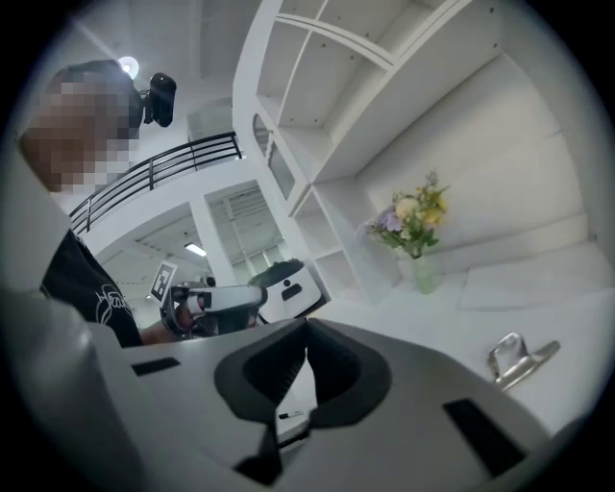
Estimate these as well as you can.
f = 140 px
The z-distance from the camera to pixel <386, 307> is 45.2 cm.
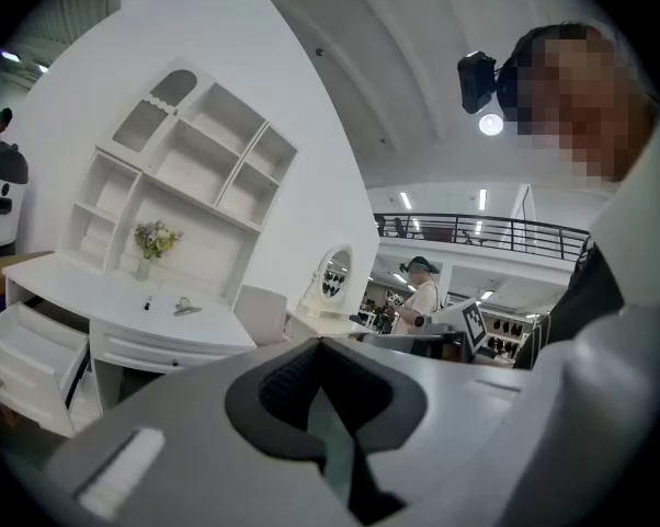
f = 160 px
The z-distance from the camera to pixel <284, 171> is 100.5 cm.
